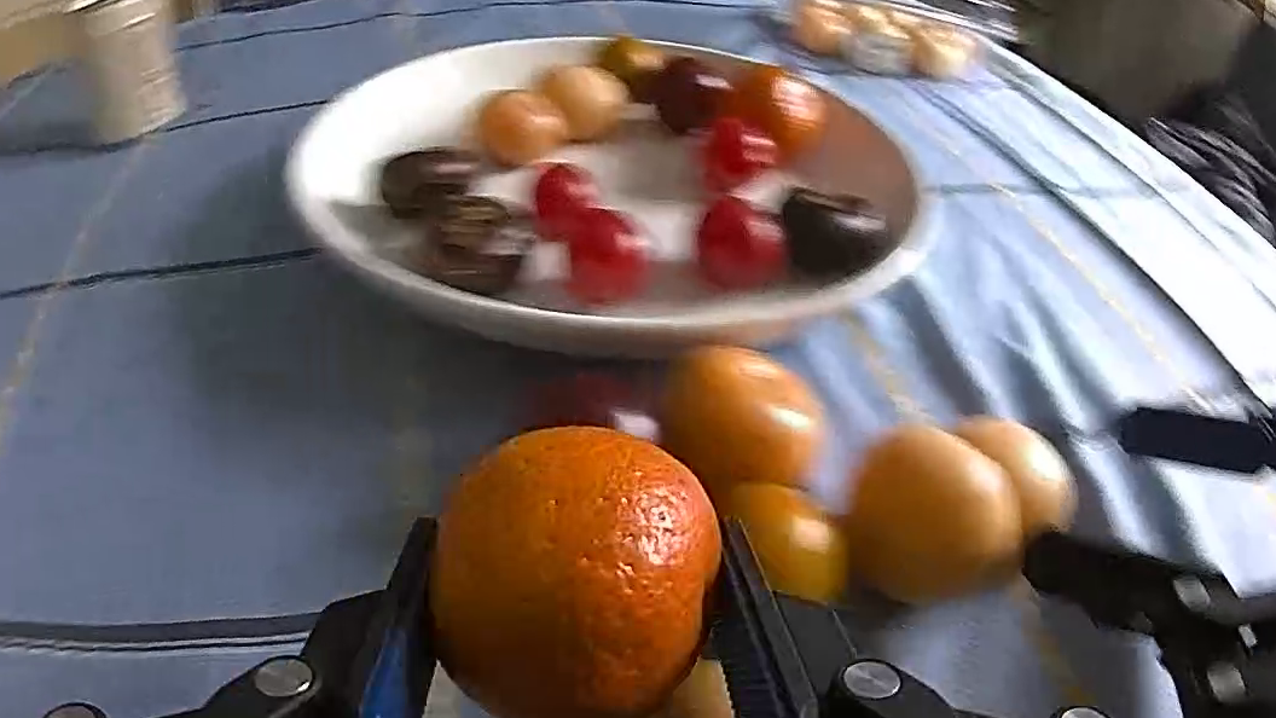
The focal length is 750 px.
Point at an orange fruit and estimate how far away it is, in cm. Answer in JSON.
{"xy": [573, 571], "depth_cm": 9.0}
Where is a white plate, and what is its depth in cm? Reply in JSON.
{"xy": [425, 102], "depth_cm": 34.2}
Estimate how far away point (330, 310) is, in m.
0.255
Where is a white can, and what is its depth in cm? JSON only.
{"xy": [129, 36], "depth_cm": 33.2}
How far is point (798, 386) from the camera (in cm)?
18.5
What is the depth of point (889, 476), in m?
0.158
